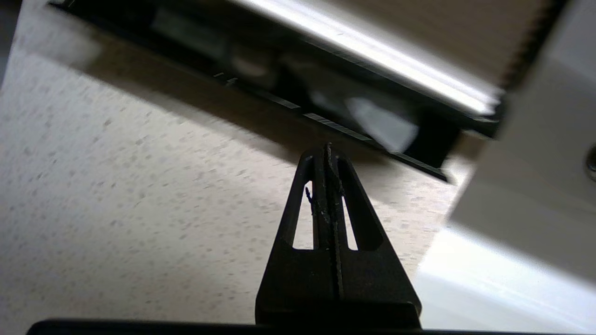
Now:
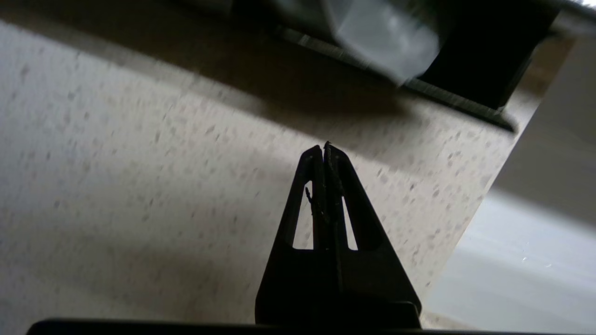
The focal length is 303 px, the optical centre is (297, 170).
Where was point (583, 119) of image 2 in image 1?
[520, 172]
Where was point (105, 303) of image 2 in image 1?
[139, 306]
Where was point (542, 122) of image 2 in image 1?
[490, 173]
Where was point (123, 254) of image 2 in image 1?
[161, 265]
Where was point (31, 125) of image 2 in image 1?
[105, 162]
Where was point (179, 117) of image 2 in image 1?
[220, 160]
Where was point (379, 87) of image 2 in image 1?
[364, 149]
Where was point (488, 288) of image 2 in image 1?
[450, 310]
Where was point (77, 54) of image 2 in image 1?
[150, 113]
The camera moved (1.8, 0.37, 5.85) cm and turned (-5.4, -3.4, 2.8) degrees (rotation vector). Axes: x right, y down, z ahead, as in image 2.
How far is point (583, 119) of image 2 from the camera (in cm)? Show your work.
Same point in image 1: (520, 172)
Lens distortion: small
With the camera's turn undone = (520, 172) rotated by (5.4, 3.4, -2.8) degrees = (550, 131)
Disparity in x = 550 - 583 = -33 px
Pixels from centre = 550 - 297 = 253 px
Depth = (focal length * move right - pixels from centre * move ahead) / disparity = (303 * 1.8 - 253 * 5.85) / (-33) = (545.4 - 1480.05) / (-33) = -934.65 / (-33) = 28.3 cm
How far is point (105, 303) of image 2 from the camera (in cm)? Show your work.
Same point in image 1: (139, 306)
Lens distortion: small
With the camera's turn undone = (139, 306) rotated by (5.4, 3.4, -2.8) degrees = (172, 276)
Disparity in x = 172 - 105 = 67 px
Pixels from centre = 172 - 297 = -125 px
Depth = (focal length * move right - pixels from centre * move ahead) / disparity = (303 * 1.8 - (-125) * 5.85) / 67 = (545.4 - (-731.25)) / 67 = 1276.65 / 67 = 19.1 cm
